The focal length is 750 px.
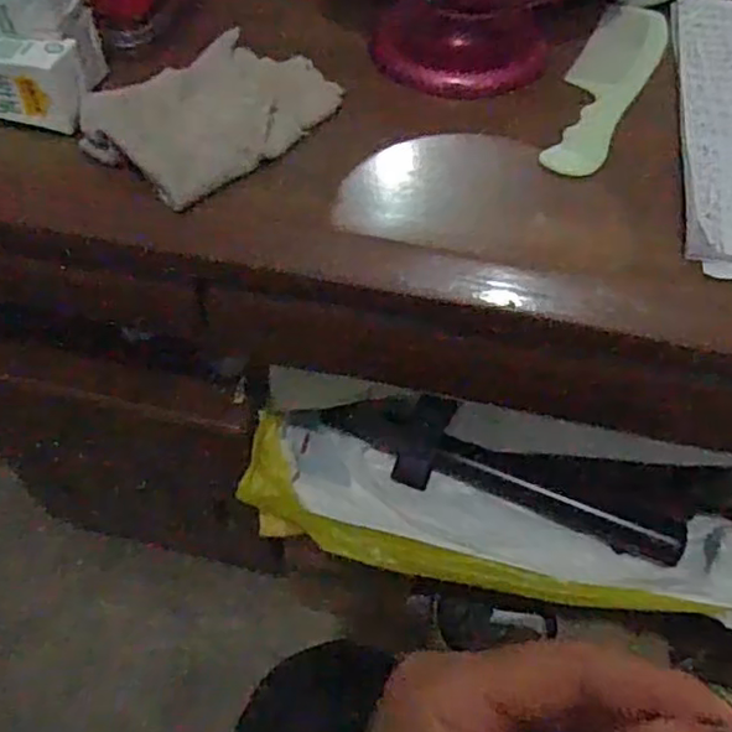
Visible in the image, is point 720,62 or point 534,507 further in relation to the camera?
point 534,507

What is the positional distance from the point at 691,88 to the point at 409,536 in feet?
1.35

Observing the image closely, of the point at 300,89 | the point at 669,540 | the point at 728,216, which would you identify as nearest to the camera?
the point at 728,216

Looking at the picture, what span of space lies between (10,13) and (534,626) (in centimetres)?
78.3

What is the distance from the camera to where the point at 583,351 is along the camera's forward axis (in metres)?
0.63

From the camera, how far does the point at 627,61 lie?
0.51 m

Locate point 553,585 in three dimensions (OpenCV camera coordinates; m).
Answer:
(0.155, 0.181, 0.647)

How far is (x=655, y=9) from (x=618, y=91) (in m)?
0.13

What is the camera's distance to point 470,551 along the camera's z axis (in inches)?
25.93

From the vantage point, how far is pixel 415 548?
662mm

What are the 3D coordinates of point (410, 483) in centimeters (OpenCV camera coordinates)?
(3.8, 10.1, 66.4)

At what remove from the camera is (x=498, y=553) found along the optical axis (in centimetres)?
65.6

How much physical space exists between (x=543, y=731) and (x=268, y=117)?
365 millimetres

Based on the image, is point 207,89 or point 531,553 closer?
point 207,89

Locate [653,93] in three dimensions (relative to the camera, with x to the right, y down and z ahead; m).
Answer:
(0.189, -0.180, 0.489)

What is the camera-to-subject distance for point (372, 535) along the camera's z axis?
659 millimetres

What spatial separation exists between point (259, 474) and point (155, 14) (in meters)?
0.37

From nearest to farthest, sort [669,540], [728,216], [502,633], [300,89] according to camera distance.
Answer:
[728,216]
[300,89]
[669,540]
[502,633]

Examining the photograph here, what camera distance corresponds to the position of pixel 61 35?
0.43 metres

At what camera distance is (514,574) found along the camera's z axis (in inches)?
25.78

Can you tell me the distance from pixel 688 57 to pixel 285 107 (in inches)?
11.13

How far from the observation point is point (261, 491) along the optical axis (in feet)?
2.09

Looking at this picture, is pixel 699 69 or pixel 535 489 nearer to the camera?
pixel 699 69
